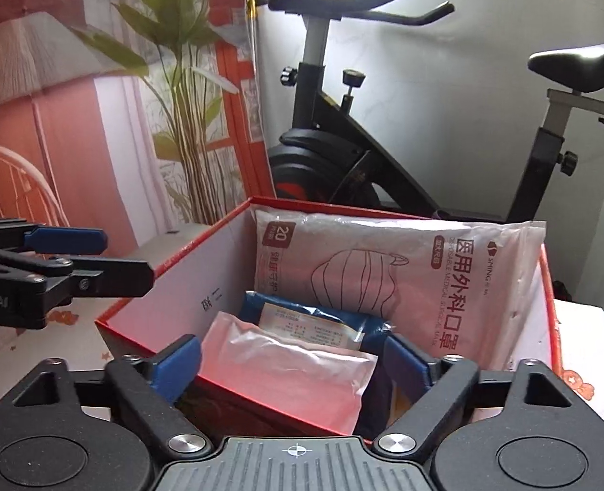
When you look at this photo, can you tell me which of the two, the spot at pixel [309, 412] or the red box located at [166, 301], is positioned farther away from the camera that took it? The red box located at [166, 301].
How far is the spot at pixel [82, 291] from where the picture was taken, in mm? 130 millimeters.
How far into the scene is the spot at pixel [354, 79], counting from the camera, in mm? 760 millimeters.
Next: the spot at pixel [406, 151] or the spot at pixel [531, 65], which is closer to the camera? The spot at pixel [531, 65].
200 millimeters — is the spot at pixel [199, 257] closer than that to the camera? No.
